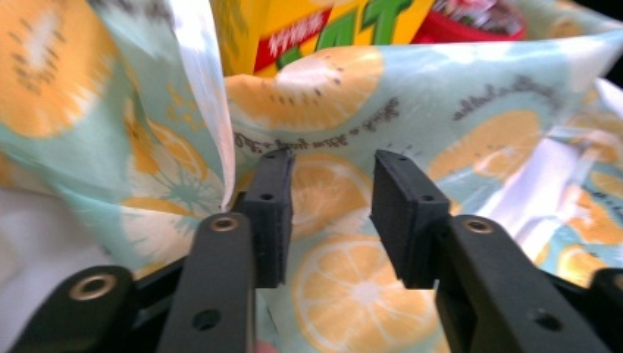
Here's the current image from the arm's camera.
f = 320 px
Let me know the depth of pixel (x=614, y=202). Report lengths in centimetres. Number only. 19.2
Between pixel (x=407, y=208) and pixel (x=334, y=15), what's the distance in centimetres? Number only. 6.1
Distance of pixel (x=453, y=274) from the lens in centimetres? Number only. 7.0
Is pixel (x=334, y=15) nearer the camera than pixel (x=262, y=216), or is it the reverse? pixel (x=262, y=216)
What depth does the camera see pixel (x=409, y=274) at in centimetres? Number only. 8.4
Are the camera and pixel (x=407, y=208) separated by more than 10 centimeters? True or false? false
